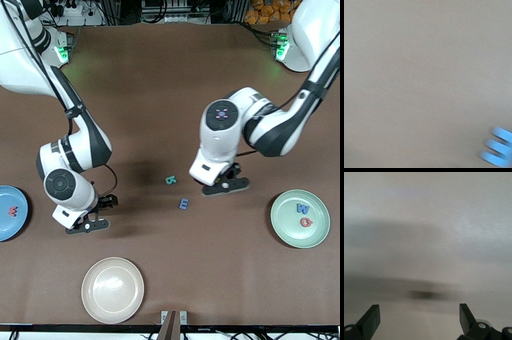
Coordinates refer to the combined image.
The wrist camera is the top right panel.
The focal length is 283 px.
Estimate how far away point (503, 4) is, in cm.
28.6
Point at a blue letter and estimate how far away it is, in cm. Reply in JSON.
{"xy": [502, 147], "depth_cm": 28.4}
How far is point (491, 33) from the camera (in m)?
0.29
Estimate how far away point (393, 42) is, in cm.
29.5
